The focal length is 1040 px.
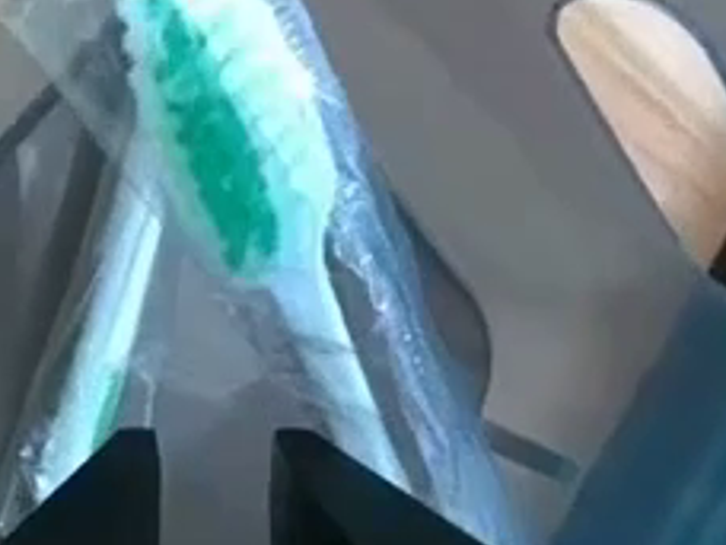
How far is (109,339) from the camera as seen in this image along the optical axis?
0.153 meters

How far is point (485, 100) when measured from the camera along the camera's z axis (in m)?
0.198

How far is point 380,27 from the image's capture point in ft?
0.588

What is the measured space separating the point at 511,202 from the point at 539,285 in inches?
0.76

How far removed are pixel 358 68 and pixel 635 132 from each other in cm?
7.2

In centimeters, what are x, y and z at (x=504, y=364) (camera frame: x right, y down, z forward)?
(2.6, 1.8, 21.6)

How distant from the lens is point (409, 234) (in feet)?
0.638

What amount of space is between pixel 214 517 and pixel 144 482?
3.70 inches

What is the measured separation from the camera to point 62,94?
0.146m

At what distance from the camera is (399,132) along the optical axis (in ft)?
0.614

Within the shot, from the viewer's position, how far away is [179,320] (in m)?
0.165

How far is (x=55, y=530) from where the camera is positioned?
0.076 m

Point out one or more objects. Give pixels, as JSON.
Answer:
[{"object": "dark grey bin", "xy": [692, 358]}, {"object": "green-bristled toothbrush", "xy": [214, 135]}]

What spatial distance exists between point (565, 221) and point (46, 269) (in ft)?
0.355

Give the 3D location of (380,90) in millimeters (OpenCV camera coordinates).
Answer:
(2, -31, 183)
